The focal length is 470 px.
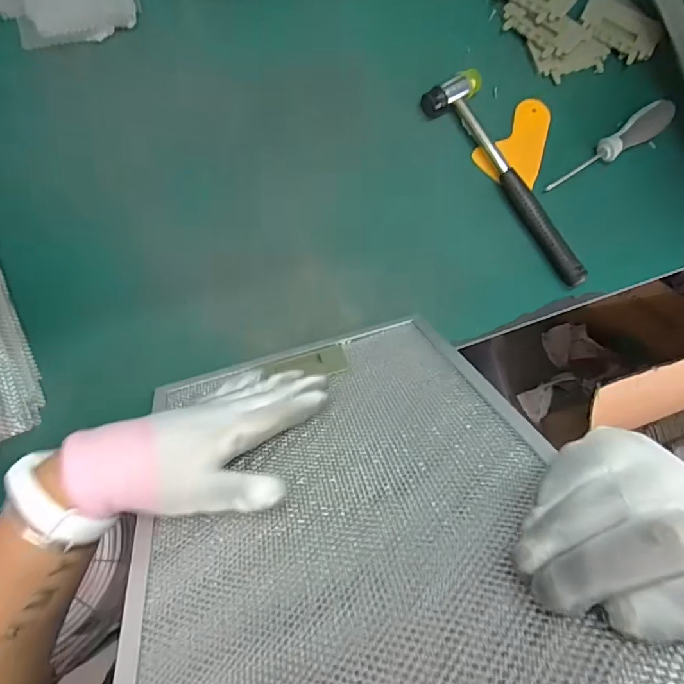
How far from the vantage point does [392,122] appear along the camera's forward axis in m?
0.479

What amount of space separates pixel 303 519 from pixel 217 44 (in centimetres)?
46.4

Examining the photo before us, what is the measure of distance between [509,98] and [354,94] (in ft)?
0.534

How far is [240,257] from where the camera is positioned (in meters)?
0.457

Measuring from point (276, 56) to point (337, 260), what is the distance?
221 mm

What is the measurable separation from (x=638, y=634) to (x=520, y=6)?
565 millimetres

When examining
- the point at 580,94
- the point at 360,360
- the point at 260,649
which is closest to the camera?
the point at 260,649

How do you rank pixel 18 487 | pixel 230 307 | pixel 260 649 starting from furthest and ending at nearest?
pixel 230 307 → pixel 18 487 → pixel 260 649

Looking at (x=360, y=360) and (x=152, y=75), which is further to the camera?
(x=152, y=75)

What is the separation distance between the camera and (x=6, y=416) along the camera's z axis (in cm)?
38.3

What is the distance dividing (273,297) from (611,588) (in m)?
0.358

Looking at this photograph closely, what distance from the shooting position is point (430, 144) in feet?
1.566

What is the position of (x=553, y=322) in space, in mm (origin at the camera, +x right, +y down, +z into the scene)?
(545, -50, 1209)

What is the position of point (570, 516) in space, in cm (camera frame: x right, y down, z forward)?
(9.6, 7.4, 19.8)

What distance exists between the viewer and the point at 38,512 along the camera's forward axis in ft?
0.905

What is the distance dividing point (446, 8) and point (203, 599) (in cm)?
58.7

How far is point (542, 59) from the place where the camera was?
0.492 metres

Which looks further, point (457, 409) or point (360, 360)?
point (360, 360)

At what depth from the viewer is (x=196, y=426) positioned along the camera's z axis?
31.7 cm

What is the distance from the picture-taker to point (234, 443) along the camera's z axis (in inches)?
12.29

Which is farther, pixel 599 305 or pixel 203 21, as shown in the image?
pixel 599 305

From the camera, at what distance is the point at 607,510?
192 millimetres

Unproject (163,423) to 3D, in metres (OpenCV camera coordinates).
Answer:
(-0.122, 0.056, 0.320)
